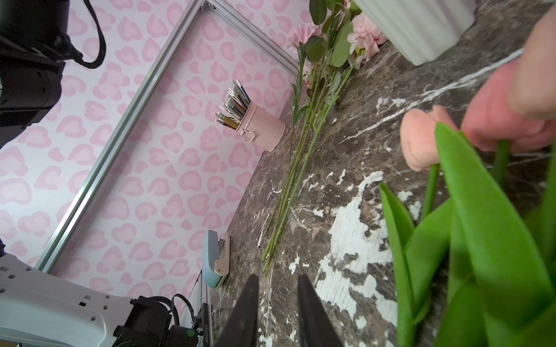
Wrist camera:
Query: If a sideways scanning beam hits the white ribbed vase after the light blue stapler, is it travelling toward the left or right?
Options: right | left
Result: right
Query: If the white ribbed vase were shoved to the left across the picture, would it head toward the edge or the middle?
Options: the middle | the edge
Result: the middle
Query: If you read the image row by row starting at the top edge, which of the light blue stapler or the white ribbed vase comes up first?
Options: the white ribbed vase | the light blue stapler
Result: the white ribbed vase
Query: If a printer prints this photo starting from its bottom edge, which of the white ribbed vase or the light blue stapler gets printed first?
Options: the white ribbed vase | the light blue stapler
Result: the light blue stapler
